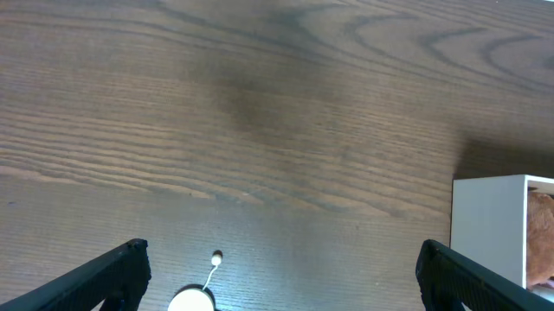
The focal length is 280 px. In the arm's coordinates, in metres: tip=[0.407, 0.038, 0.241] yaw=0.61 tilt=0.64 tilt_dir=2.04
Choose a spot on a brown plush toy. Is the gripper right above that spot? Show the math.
Brown plush toy: pixel (539, 201)
Spot straight below the gripper: (255, 220)
Error right in the picture ≈ 0.299 m
Error up in the picture ≈ 0.025 m
Picture right, in the arm's axes = (cos(yaw), sin(yaw)) = (cos(0.61), sin(0.61)) = (0.820, 0.573)
Picture up, in the arm's axes = (-sin(yaw), cos(yaw)) = (-0.573, 0.820)
Move = error right × picture right + error up × picture up = 0.299 × (0.820, 0.573) + 0.025 × (-0.573, 0.820) = (0.231, 0.192) m
Target = tip + move = (0.407, 0.038) + (0.231, 0.192) = (0.638, 0.230) m
Distance to move = √(0.231² + 0.192²) = 0.300 m
Lined up (within 0.02 m)? 0.300 ≥ 0.02, so no
